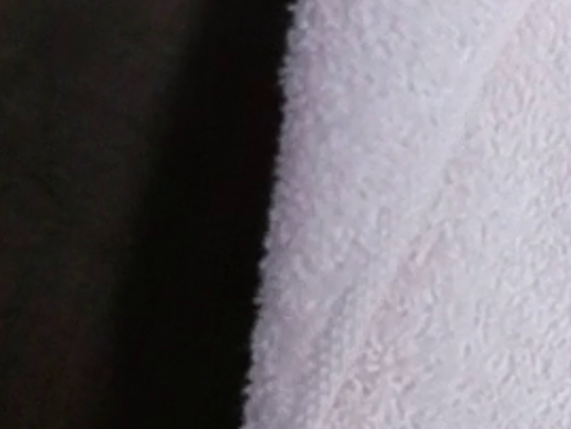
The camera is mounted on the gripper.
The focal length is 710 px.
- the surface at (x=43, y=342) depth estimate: 10.6 cm
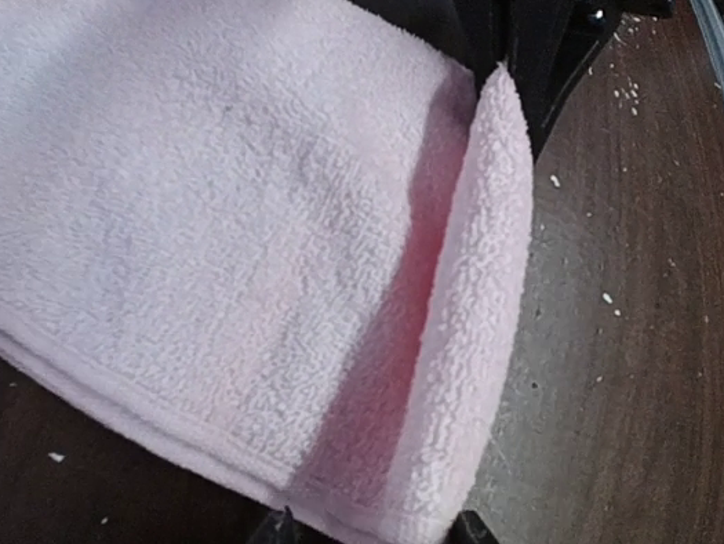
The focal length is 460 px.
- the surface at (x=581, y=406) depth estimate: 14.7 cm
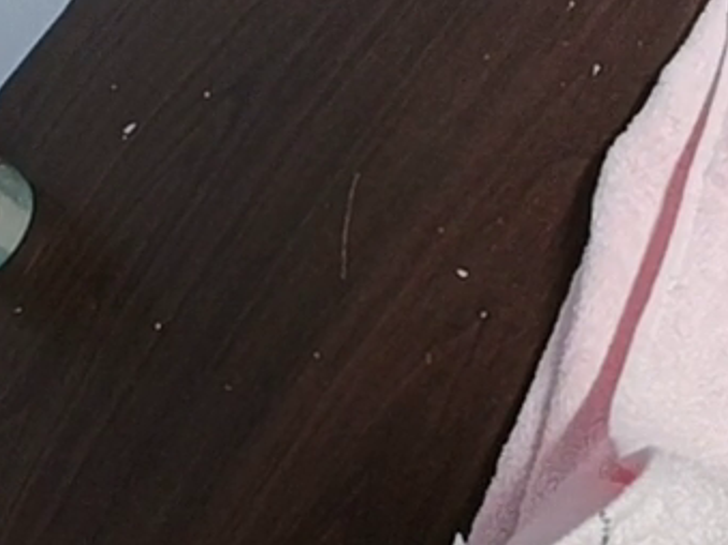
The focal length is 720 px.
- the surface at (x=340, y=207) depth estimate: 33.9 cm
